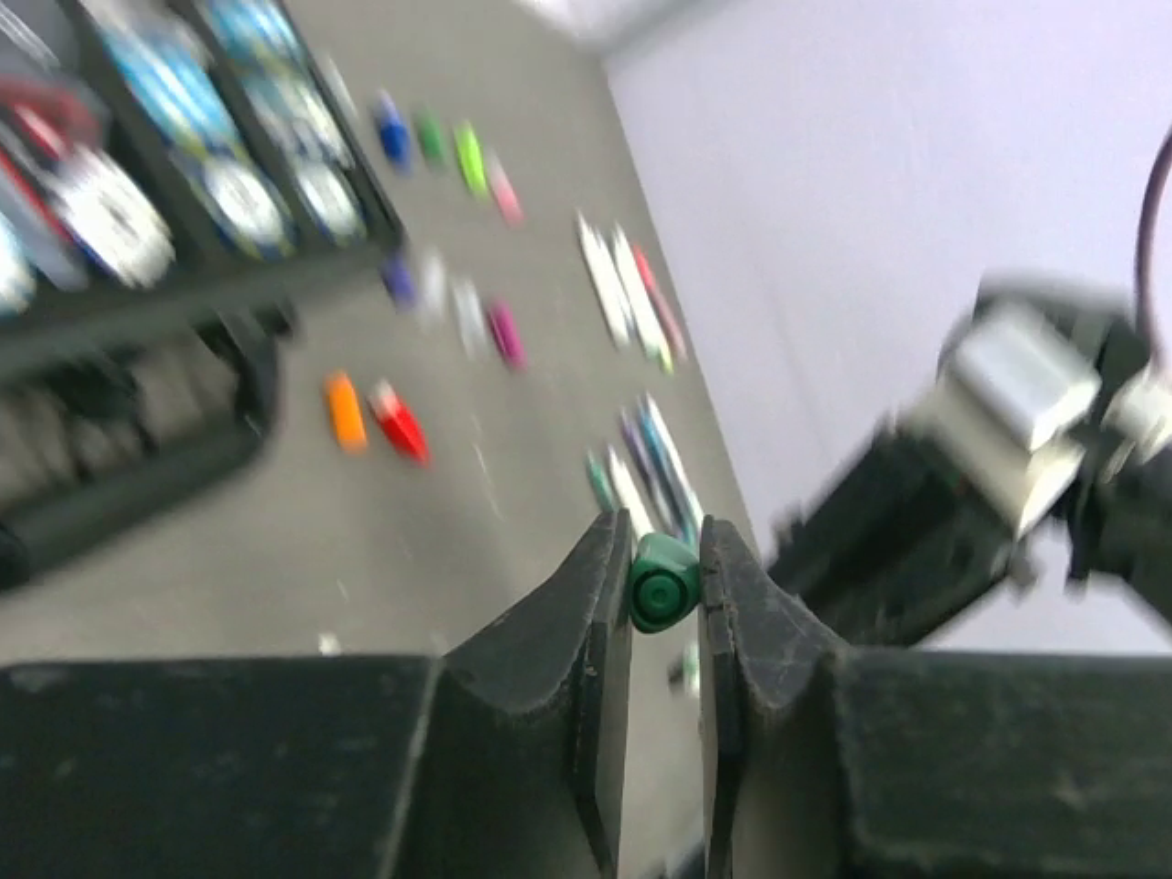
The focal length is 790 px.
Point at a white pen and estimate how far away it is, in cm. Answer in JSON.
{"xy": [596, 255], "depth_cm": 67.7}
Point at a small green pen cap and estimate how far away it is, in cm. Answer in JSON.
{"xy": [665, 568], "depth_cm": 12.4}
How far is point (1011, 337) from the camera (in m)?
0.247
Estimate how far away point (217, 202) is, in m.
0.298
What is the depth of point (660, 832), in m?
0.502
